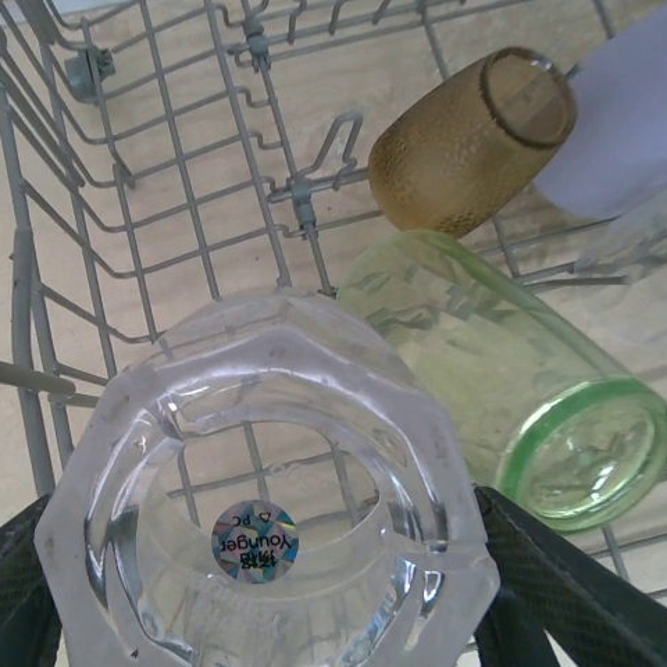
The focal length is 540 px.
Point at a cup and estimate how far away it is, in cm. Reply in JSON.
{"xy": [560, 430], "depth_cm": 16.5}
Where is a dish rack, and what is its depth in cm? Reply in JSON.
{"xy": [91, 163], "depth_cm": 36.8}
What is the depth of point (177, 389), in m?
0.083
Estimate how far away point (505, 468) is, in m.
0.175
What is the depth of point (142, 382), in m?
0.082
